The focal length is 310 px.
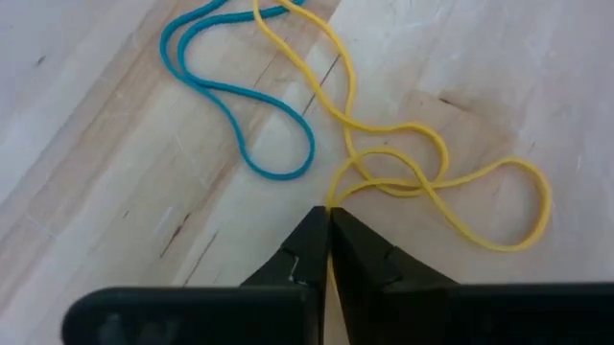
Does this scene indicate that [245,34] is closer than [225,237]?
No

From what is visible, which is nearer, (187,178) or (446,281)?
(446,281)

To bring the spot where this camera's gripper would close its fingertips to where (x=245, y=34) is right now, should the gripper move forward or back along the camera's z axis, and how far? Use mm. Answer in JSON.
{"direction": "forward", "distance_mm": 24}

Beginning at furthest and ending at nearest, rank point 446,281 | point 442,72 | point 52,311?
point 442,72, point 52,311, point 446,281

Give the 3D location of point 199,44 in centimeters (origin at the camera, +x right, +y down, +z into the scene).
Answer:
(-4.5, -5.4, 13.2)

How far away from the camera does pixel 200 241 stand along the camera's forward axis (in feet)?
0.36

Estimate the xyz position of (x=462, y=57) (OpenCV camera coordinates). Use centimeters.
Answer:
(6.7, -4.7, 13.0)

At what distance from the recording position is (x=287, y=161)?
0.12 metres

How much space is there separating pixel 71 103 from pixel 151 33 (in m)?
0.04

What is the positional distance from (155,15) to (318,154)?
9.6 centimetres

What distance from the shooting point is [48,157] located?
0.12m

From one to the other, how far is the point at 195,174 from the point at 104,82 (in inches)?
2.24

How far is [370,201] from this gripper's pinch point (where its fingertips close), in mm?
16

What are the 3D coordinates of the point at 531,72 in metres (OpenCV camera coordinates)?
(0.095, -0.041, 0.128)

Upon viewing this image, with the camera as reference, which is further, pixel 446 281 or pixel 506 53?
pixel 506 53

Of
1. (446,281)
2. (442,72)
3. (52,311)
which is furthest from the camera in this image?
(442,72)

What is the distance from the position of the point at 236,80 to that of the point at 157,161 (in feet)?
0.14

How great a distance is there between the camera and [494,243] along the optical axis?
10.9 centimetres

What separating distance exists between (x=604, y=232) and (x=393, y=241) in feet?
0.25

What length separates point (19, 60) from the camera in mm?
130

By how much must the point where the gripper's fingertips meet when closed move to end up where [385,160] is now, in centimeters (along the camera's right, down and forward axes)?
(2.0, -2.2, 0.9)

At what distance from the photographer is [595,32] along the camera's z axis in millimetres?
134

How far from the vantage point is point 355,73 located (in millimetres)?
128

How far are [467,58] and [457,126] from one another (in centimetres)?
3.2

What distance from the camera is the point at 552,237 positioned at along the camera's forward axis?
110 millimetres

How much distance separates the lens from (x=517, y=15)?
136 millimetres

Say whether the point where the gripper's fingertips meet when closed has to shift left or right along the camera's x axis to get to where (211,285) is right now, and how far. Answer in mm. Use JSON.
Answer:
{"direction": "left", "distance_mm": 42}
